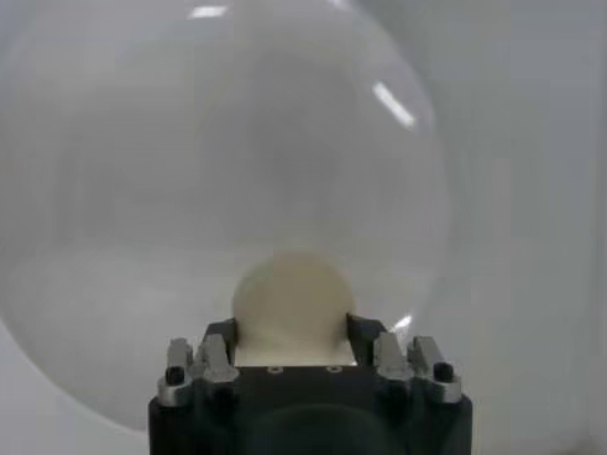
i need the depth for the plate at pixel 126,234
1: 255 mm
2: 538 mm
1
i need the depth for the surface at 474,348
1: 364 mm
2: 774 mm
3: 1646 mm
4: 3498 mm
1
i need the depth for the surface at 587,184
1: 826 mm
2: 398 mm
2
i need the depth for the surface at 394,156
1: 314 mm
2: 568 mm
1
i need the depth for the surface at 247,21
1: 154 mm
2: 809 mm
3: 268 mm
4: 465 mm
3
i need the depth for the surface at 553,275
1: 693 mm
2: 222 mm
3: 392 mm
3
Please estimate how far the surface at 474,348 lies from the plate at pixel 126,234.
1: 302 mm
2: 1076 mm
3: 160 mm
4: 570 mm
1
What's the camera depth reading for the surface at 475,139?
1: 664 mm
2: 351 mm
2
